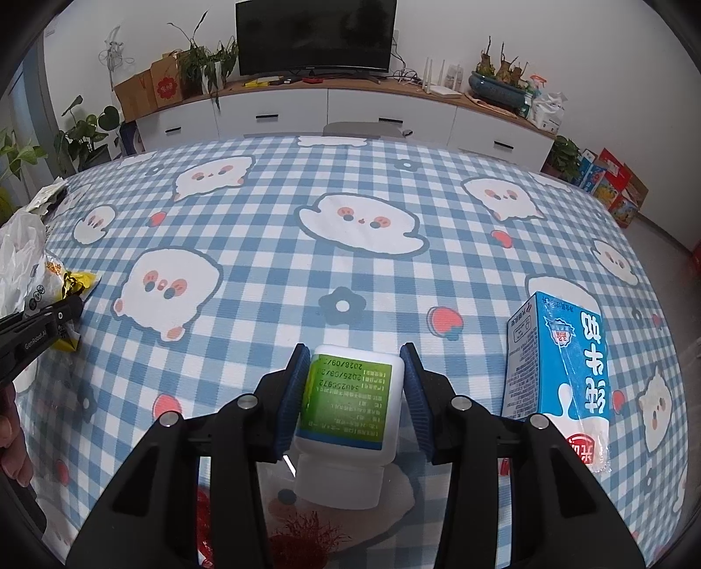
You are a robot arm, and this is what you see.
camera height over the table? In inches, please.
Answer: 6
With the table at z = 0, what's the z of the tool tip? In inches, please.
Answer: 1
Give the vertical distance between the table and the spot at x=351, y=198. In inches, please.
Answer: 0
